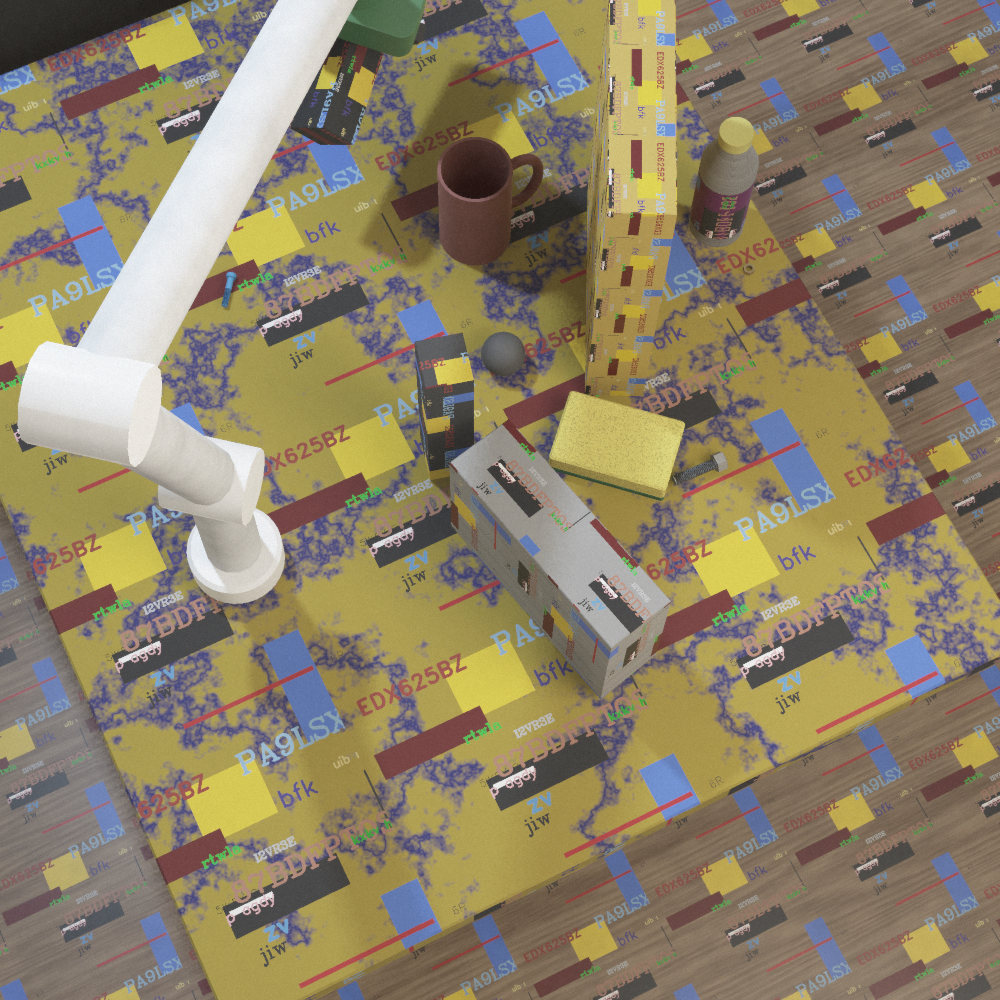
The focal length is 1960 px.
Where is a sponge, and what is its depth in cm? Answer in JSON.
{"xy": [616, 445], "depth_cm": 173.6}
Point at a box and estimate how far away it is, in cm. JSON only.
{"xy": [444, 401], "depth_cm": 160.3}
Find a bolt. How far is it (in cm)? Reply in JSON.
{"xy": [228, 288], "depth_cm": 181.2}
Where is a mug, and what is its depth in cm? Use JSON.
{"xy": [478, 178], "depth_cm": 181.0}
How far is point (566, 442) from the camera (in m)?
1.74
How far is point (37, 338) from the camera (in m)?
1.80
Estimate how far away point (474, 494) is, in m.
1.60
